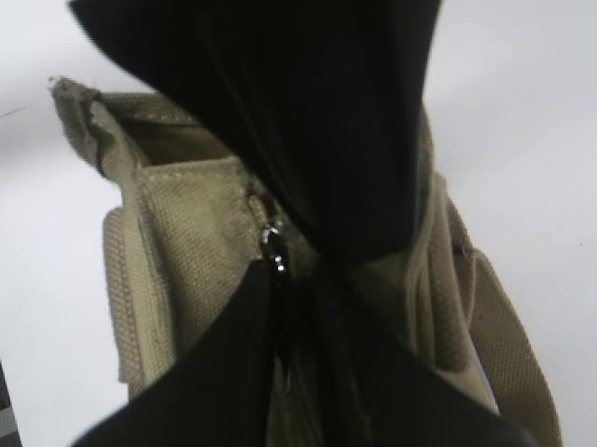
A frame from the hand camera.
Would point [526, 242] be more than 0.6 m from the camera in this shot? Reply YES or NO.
NO.
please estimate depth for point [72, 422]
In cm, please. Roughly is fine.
27 cm.
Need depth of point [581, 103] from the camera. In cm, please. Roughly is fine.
31 cm.
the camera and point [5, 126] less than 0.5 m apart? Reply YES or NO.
YES.
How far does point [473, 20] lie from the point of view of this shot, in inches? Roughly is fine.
13 in.
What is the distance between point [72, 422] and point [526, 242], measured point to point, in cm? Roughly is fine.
29 cm.
